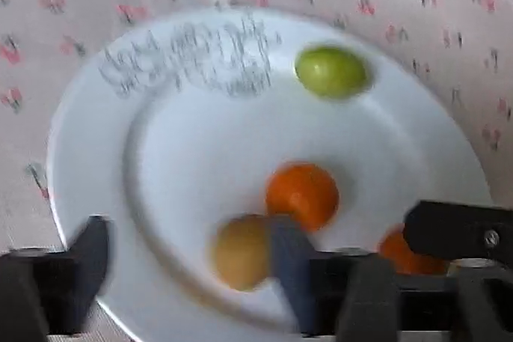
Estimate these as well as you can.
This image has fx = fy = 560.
Measured across, the green fruit seen at <327, 71> comes to 1.0 inches.
In this image, the depth of the green fruit seen at <327, 71> is roughly 10.6 inches.
Looking through the camera, the white plate seen at <174, 129> is about 9.9 inches away.
